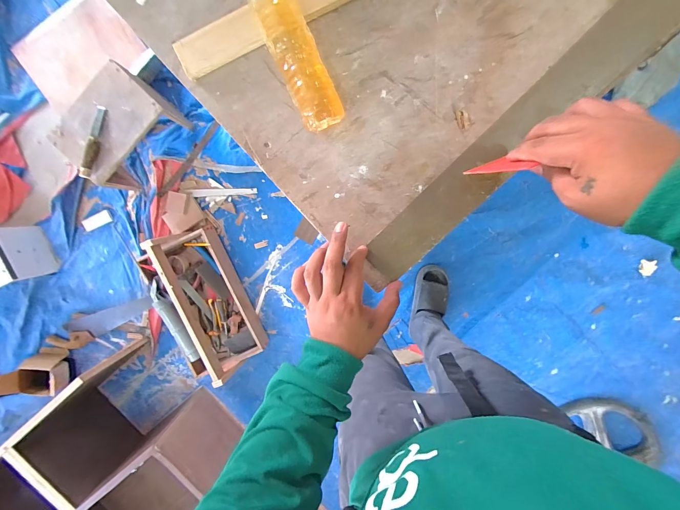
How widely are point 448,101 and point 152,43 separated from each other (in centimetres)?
36.1

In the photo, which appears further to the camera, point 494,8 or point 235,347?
point 235,347

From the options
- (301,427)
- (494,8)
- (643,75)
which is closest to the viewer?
(301,427)

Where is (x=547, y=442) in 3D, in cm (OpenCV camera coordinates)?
(18.2, 16.5, 28.3)

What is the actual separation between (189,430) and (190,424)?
0.018 m

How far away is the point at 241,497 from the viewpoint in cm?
29.1

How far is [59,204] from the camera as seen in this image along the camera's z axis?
1.133m

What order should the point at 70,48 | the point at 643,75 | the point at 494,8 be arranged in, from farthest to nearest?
the point at 70,48 > the point at 643,75 > the point at 494,8

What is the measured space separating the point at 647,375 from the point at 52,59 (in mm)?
2371

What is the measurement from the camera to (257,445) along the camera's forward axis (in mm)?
321

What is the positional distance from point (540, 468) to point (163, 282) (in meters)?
1.000

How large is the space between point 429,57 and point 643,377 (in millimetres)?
1461

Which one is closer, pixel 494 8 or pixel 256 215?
pixel 494 8

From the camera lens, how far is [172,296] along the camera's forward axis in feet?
3.228

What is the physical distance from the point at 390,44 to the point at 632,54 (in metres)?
0.280

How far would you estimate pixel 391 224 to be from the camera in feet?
1.327

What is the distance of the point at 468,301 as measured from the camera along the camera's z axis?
1179 mm

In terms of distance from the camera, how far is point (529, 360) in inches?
47.06

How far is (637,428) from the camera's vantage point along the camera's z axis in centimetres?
119.5

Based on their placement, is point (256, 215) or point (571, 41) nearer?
point (571, 41)

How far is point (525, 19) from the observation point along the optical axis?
0.373 m

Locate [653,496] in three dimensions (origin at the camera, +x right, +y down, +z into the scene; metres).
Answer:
(0.211, 0.163, 0.217)

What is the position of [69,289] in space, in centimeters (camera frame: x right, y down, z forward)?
(-99.1, 12.5, 118.3)
